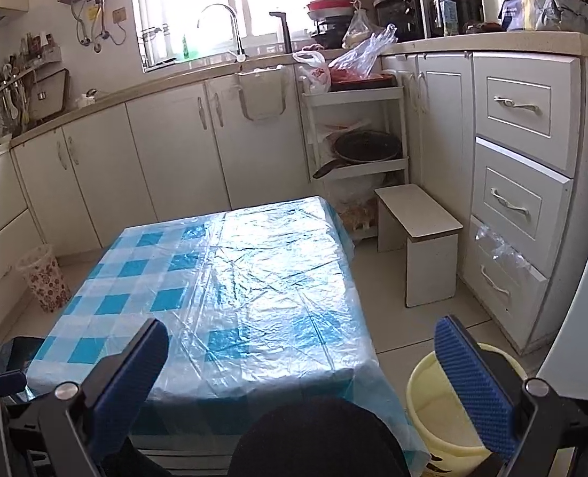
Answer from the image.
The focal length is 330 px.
Operator: How far from the camera would you say the yellow bucket seen at (441, 412) is, in cm? Round it. Use a full sentence.
Robot: From the viewpoint of this photo, the yellow bucket seen at (441, 412) is 53cm away.
Operator: Distance from camera to the surface at (169, 101): does it exceed 300cm?
Robot: No
Operator: I want to know how far the surface at (31, 197) is from the surface at (382, 243). In cm, please. Round it. Use a full sentence.
Robot: The vector from the surface at (31, 197) to the surface at (382, 243) has a length of 174cm.
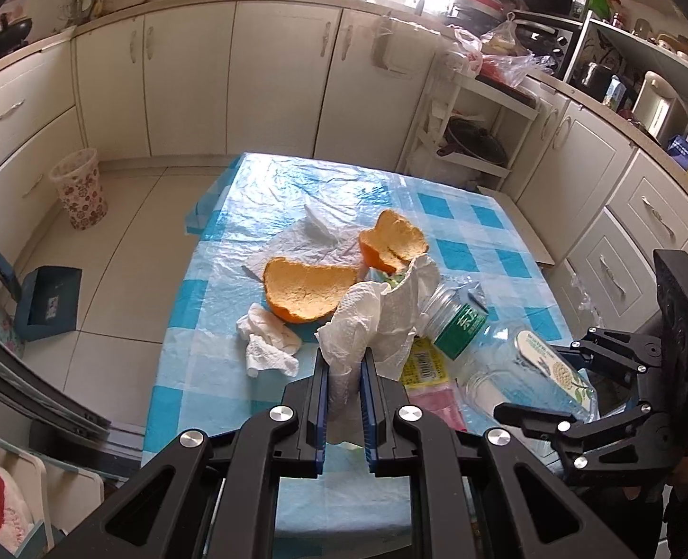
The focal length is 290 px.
Operator: How far from the camera would you say the small crumpled tissue seen at (268, 343) is, in cm? Round it. Use a full sentence.
Robot: From the viewpoint of this photo, the small crumpled tissue seen at (268, 343) is 23cm away.
Operator: Distance from camera to the surface at (326, 123): does it exceed 60cm?
Robot: Yes
Operator: I want to know how far the white paper towel seen at (380, 326) is from the larger orange peel seen at (307, 293). In cm, please. Round it. Use a full sentence.
Robot: The vector from the white paper towel seen at (380, 326) to the larger orange peel seen at (307, 293) has a length of 17cm.
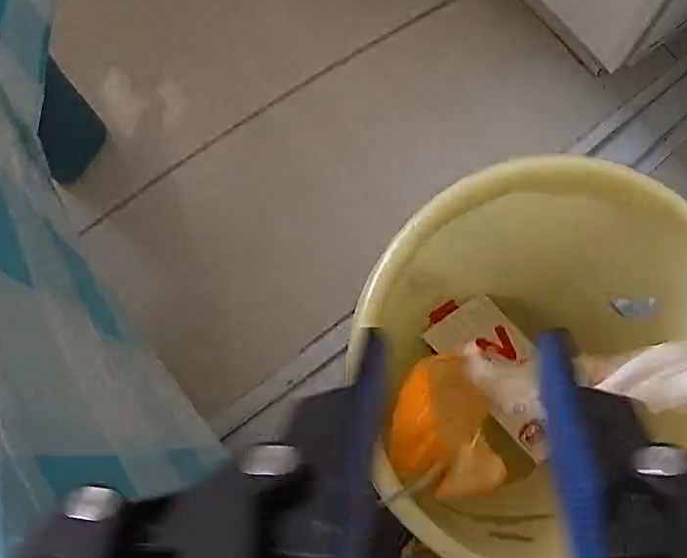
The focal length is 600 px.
Operator: How far from the camera would you say the surface at (333, 64) is, in cm? Round it. Use a full sentence.
Robot: From the viewpoint of this photo, the surface at (333, 64) is 59cm away.
Operator: Distance from camera to the pale yellow bin seen at (667, 234): does it exceed 40cm?
Robot: No
Operator: I want to know how far the surface at (208, 384) is from the pale yellow bin seen at (667, 234). In cm, please. Round it. Use a full sentence.
Robot: The vector from the surface at (208, 384) to the pale yellow bin seen at (667, 234) has a length of 39cm.
